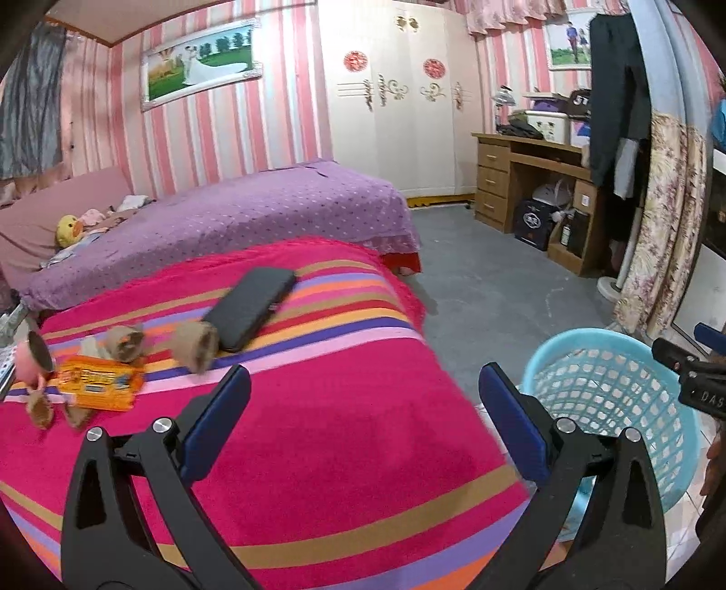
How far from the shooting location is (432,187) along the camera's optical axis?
99.49 inches

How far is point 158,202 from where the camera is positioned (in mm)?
1870

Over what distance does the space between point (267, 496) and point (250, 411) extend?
7.9cm

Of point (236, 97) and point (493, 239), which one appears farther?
point (236, 97)

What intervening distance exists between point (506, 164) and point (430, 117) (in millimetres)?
949

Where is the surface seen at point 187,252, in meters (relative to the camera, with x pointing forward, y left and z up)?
(0.883, 0.650, 0.134)

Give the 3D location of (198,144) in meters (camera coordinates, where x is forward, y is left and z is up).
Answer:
(2.202, 1.660, 1.455)

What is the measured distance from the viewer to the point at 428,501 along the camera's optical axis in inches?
5.32

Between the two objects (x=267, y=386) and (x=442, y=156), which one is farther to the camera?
(x=442, y=156)

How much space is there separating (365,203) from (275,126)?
2096 millimetres

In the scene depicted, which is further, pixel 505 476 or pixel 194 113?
pixel 194 113

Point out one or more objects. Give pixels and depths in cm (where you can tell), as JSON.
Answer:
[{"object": "striped pink blanket", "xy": [339, 454], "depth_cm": 17.1}, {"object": "black flat case", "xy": [250, 307], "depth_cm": 31.3}, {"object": "purple-covered bed", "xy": [271, 214], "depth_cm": 93.7}, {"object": "orange wrapper", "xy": [96, 380]}, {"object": "basket", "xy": [591, 337], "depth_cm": 25.4}]

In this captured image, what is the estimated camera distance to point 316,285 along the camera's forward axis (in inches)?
14.34

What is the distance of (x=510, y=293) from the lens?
1220mm

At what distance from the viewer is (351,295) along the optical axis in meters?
0.34

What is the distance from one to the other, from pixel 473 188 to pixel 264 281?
9.170 feet

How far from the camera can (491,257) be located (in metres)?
1.57

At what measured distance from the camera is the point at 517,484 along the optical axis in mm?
141
